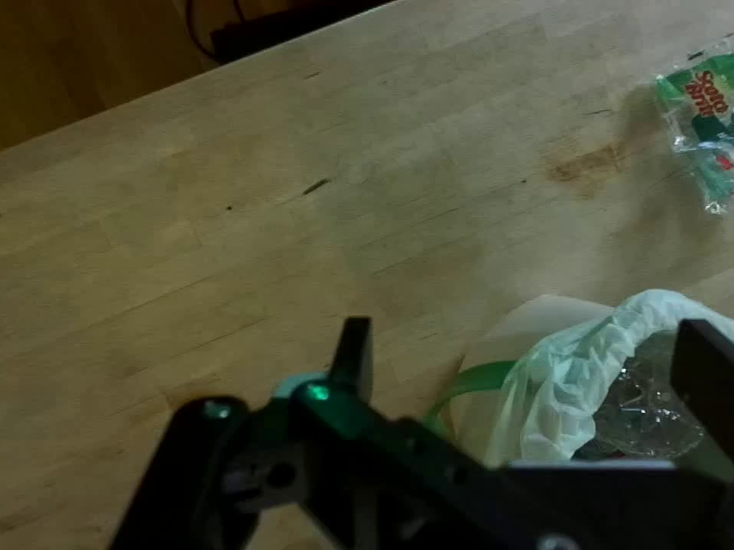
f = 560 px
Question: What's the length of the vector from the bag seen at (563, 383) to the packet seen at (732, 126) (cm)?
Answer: 32.5 cm

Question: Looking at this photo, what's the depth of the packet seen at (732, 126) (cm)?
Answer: 43.2 cm

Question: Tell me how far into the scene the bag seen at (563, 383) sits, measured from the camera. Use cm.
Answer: 24.7 cm

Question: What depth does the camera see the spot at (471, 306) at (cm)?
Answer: 45.8 cm

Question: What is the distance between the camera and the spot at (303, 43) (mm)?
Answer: 428 mm

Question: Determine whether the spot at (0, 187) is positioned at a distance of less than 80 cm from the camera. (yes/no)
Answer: yes

